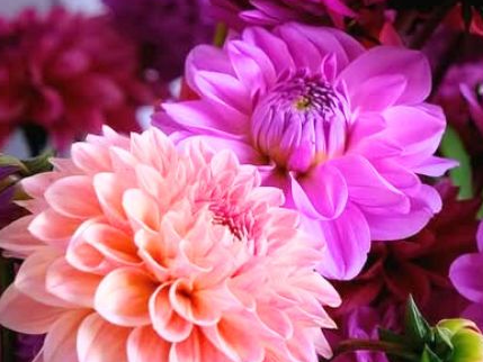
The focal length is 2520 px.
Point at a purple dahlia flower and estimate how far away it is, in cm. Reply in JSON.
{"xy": [323, 132], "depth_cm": 72.7}
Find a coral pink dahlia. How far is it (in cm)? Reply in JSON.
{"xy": [167, 295], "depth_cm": 67.4}
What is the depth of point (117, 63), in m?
0.96
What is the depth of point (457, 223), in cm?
78.3
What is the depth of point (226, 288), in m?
0.68
